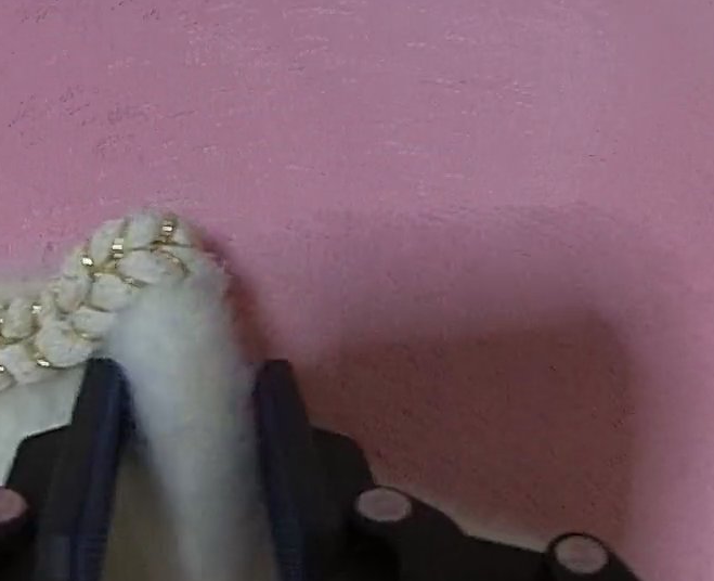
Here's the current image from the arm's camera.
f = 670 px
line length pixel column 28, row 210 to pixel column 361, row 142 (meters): 0.076
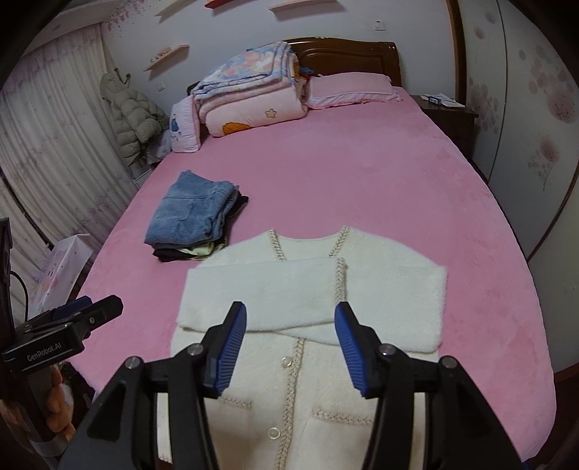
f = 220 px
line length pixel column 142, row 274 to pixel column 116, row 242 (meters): 0.417
